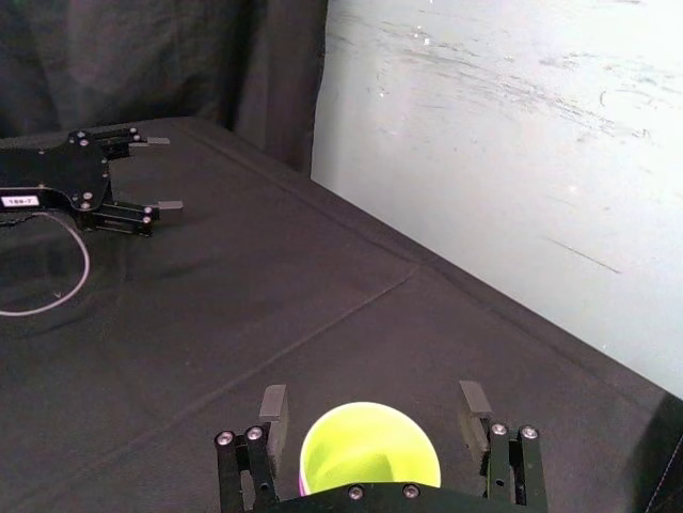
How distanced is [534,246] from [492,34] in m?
0.334

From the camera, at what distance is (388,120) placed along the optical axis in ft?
2.717

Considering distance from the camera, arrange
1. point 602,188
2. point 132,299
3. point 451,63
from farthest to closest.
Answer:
point 451,63 → point 602,188 → point 132,299

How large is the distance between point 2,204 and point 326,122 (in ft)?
2.451

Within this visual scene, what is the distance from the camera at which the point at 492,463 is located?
14.2 centimetres

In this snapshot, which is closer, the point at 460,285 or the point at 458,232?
the point at 460,285

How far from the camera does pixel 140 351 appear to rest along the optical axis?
343 mm

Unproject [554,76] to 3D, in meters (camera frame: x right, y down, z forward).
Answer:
(0.292, -0.261, 0.583)

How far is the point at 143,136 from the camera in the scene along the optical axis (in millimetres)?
696

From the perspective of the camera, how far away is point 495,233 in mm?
732

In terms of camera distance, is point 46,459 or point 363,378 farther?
point 363,378

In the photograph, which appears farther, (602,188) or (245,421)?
(602,188)

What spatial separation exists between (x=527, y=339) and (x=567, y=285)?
0.320m

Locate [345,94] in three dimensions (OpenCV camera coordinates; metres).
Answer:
(-0.001, -0.359, 0.893)

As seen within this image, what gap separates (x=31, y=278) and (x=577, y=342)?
0.527 metres

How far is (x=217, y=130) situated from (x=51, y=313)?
0.480 metres

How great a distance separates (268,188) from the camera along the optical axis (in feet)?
1.949

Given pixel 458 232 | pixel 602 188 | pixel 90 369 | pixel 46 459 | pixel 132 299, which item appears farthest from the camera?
pixel 458 232

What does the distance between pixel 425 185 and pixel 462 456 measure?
59.5cm

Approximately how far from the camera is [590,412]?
34.1 cm

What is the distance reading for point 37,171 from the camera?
30.9cm

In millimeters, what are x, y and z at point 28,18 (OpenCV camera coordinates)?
(-455, -350, 599)

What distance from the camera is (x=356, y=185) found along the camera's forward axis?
3.144ft
